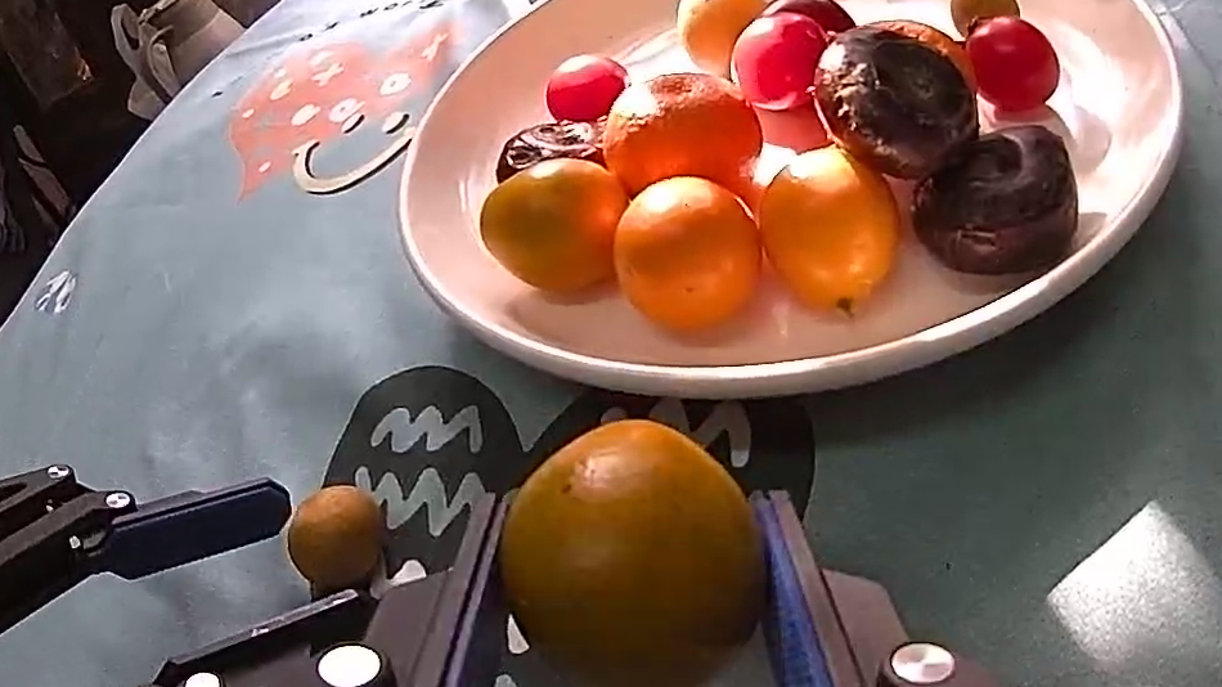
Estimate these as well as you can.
[request] If the robot kept only the left half of the image, would the part of the white plate @ column 1127, row 44 still be visible?
Options: no | yes
[reply] no
[request] Which side of the frame should the arm head for if it wants to avoid the white plate @ column 1127, row 44: right or left?
Options: left | right
[reply] left
